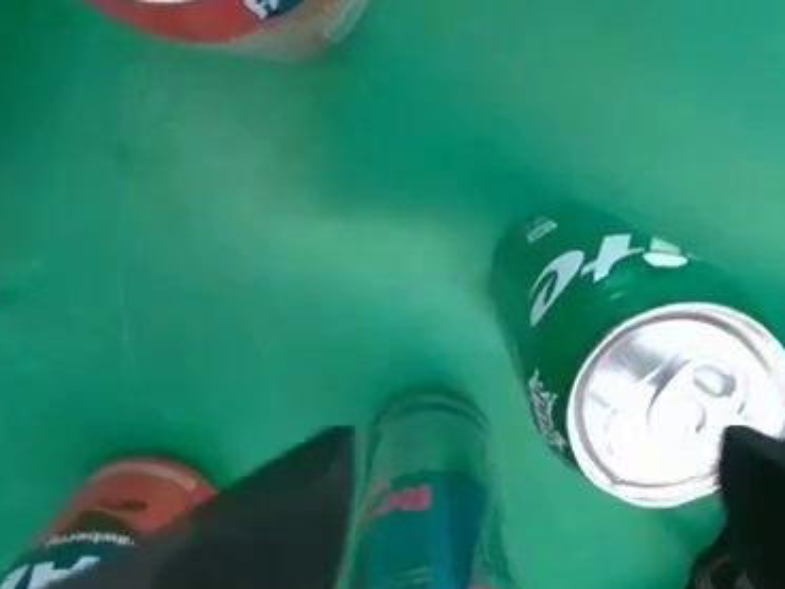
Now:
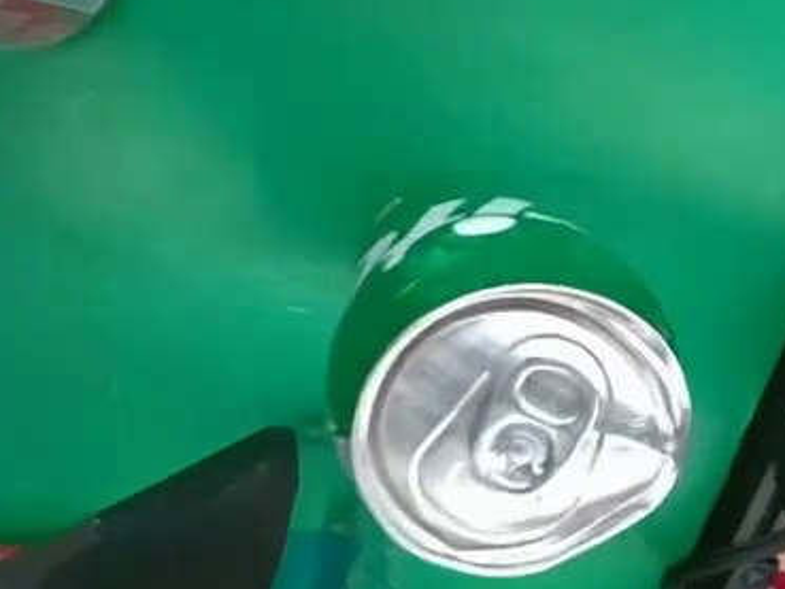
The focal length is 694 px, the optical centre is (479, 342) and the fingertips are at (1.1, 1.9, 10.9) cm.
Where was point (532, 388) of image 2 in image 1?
[698, 375]
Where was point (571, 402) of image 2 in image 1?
[722, 388]
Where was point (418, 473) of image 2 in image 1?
[603, 422]
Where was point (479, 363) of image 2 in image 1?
[663, 353]
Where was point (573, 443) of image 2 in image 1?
[713, 419]
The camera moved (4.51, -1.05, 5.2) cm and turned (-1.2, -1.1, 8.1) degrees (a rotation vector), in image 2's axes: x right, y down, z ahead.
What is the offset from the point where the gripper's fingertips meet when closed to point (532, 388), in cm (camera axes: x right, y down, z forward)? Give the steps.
Match in image 1: (698, 375)
Lens distortion: small
With the camera's turn undone = (698, 375) rotated by (1.2, 1.1, -8.1) degrees = (714, 328)
Disparity in x = 714 - 532 = 182 px
Pixels from centre = 714 - 479 = 235 px
Depth = (focal length × move right - pixels from centre × move ahead) / disparity = (694 × 4.51 - 235 × 5.2) / 182 = (3129.94 - 1222) / 182 = 1907.94 / 182 = 10.5 cm
Right of the camera = (x - centre x) × depth / focal length = (532 - 479) × 10.5 / 694 = 0.8 cm
Down from the camera = (y - centre y) × depth / focal length = (388 - 342) × 10.5 / 694 = 0.7 cm
From the fingertips = (right, down, depth) - fingertips = (0.8, 0.7, 10.5) - (1.1, 1.9, 10.9) = (-0.3, -1.2, -0.4) cm
Between the fingers? maybe
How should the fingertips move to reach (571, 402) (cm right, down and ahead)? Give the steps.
Match in image 1: (722, 388)
Lens distortion: small
With the camera's turn undone = (722, 388) rotated by (1.2, 1.1, -8.1) degrees = (740, 338)
Disparity in x = 740 - 571 = 169 px
Pixels from centre = 740 - 479 = 261 px
Depth = (focal length × move right - pixels from centre × move ahead) / disparity = (694 × 4.51 - 261 × 5.2) / 169 = (3129.94 - 1357.2) / 169 = 1772.74 / 169 = 10.5 cm
Right of the camera = (x - centre x) × depth / focal length = (571 - 479) × 10.5 / 694 = 1.4 cm
Down from the camera = (y - centre y) × depth / focal length = (402 - 342) × 10.5 / 694 = 0.9 cm
From the fingertips = (right, down, depth) - fingertips = (1.4, 0.9, 10.5) - (1.1, 1.9, 10.9) = (0.3, -1.0, -0.4) cm
Between the fingers? maybe
